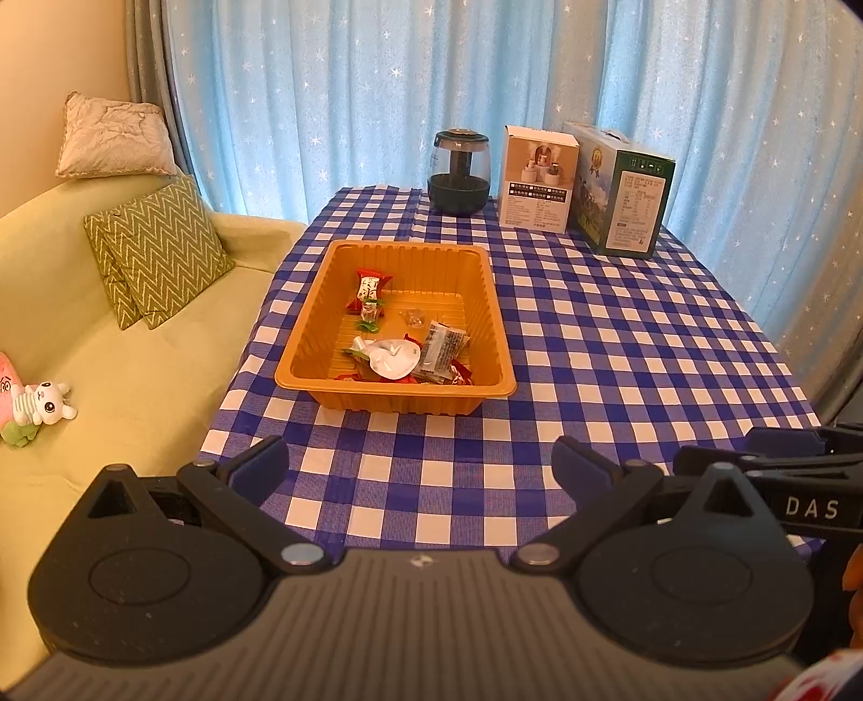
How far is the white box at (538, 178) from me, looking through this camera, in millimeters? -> Estimated at 682mm.
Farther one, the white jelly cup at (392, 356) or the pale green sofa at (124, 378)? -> The pale green sofa, I'd say.
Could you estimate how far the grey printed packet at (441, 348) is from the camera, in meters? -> It's roughly 0.444m from the lens.
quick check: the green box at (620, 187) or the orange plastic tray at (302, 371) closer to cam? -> The orange plastic tray is nearer the lens.
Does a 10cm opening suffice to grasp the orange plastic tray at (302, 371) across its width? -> No
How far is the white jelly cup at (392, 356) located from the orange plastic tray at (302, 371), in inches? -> The distance is about 3.6in.
